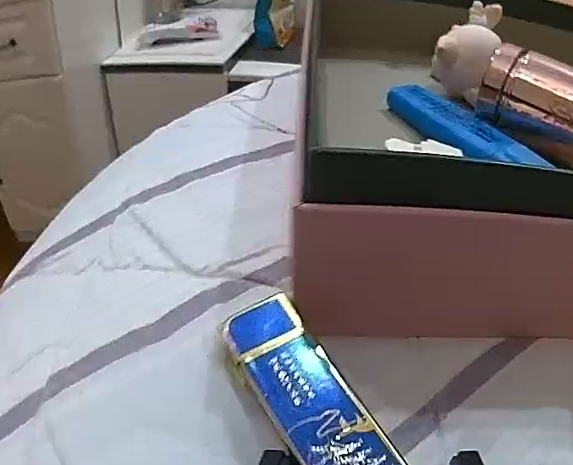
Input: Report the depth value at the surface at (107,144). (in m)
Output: 1.197m or so.
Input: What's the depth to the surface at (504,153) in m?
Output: Looks like 0.193m.
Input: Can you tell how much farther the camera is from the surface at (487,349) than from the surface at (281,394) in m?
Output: Around 0.023m deeper.
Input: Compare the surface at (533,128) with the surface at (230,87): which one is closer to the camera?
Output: The surface at (533,128), it seems.
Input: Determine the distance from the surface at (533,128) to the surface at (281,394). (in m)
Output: Estimated: 0.163m.
